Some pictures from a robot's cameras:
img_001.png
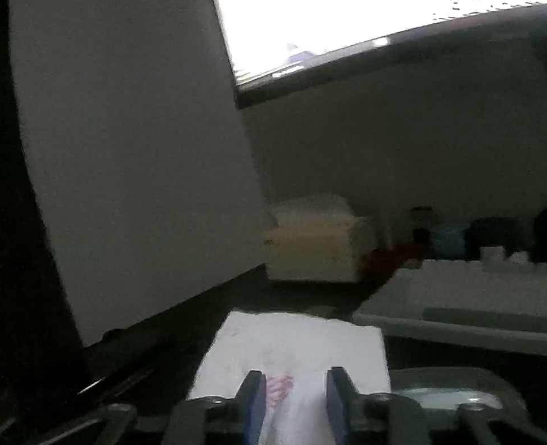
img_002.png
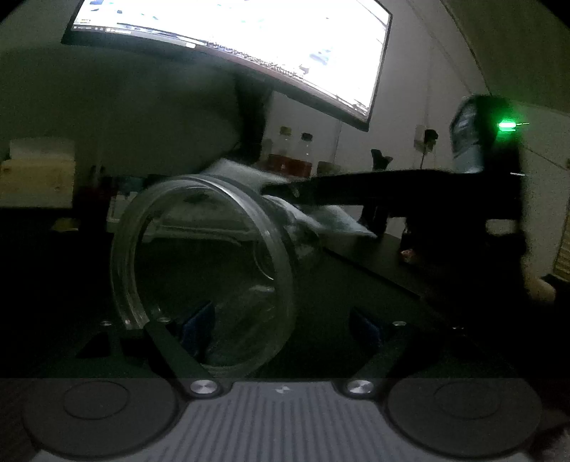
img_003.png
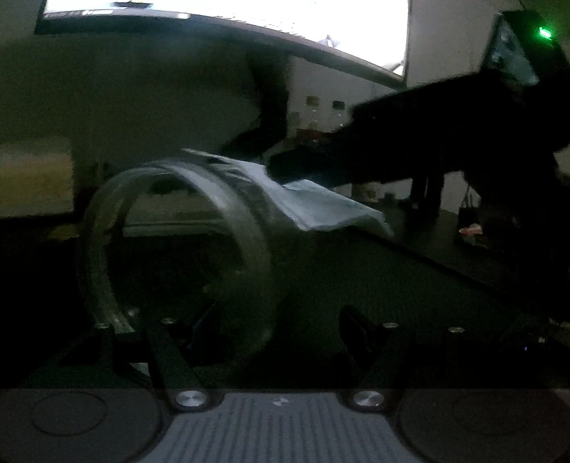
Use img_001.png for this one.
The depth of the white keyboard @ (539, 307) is 11.8 in.
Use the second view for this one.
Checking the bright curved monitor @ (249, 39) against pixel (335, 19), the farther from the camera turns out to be pixel (335, 19).
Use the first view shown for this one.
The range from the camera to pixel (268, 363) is 5.3 in.
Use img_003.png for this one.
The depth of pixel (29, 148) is 14.6 in.
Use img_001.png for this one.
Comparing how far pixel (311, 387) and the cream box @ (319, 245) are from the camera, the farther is the cream box @ (319, 245).
